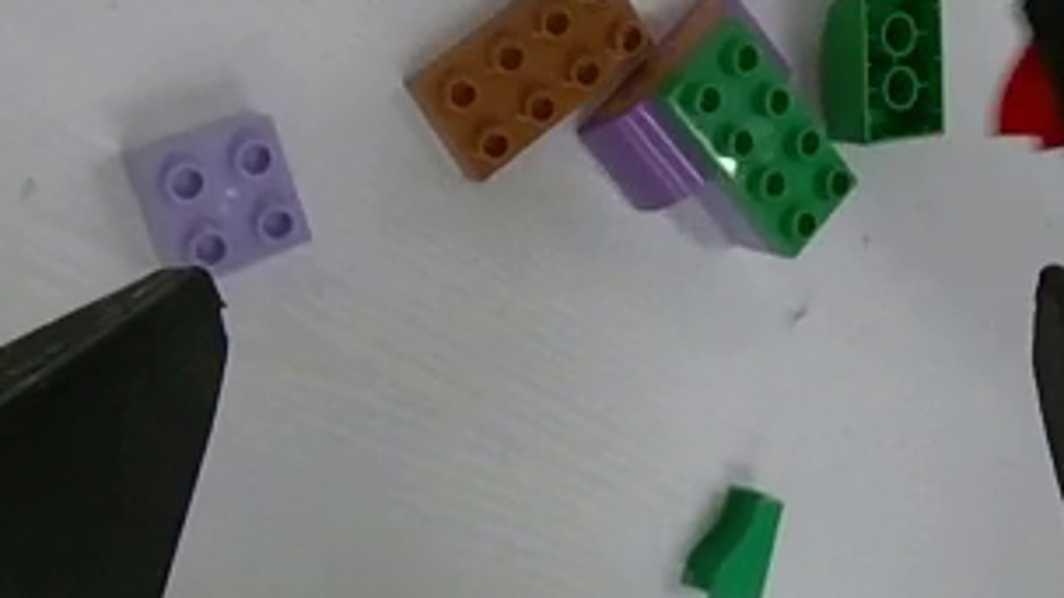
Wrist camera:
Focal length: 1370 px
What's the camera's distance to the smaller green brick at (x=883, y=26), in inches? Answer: Looks like 15.9 in.
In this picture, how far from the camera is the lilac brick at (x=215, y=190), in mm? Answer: 307 mm or so.
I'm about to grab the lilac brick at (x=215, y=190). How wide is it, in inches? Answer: Around 1.3 in across.
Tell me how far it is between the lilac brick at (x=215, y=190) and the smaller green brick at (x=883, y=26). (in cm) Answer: Estimated: 19.6 cm.
